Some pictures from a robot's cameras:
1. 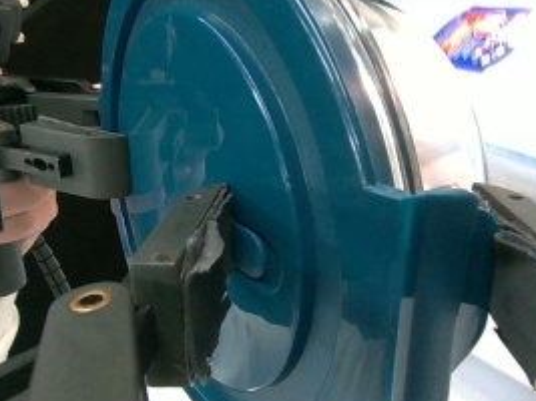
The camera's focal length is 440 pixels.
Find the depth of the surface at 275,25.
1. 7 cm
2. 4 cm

1. 7 cm

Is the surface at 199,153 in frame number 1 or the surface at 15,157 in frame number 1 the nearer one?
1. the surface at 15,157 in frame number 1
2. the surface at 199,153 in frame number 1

2. the surface at 199,153 in frame number 1

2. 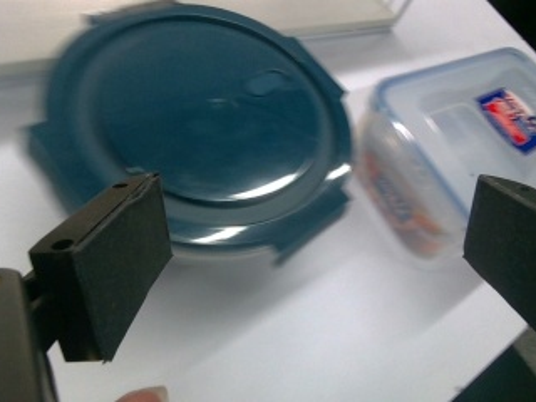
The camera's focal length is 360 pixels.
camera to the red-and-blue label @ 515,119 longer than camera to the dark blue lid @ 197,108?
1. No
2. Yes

2. Yes

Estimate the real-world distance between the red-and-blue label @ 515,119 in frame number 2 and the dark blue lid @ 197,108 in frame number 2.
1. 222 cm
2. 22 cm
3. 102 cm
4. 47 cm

2. 22 cm

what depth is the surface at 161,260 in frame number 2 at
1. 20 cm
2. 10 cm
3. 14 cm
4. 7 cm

2. 10 cm

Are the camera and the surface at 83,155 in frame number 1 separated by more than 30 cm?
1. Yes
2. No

2. No

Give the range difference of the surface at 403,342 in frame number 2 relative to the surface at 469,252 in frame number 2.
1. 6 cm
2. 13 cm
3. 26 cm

2. 13 cm

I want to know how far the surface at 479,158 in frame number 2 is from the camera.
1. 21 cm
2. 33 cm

1. 21 cm

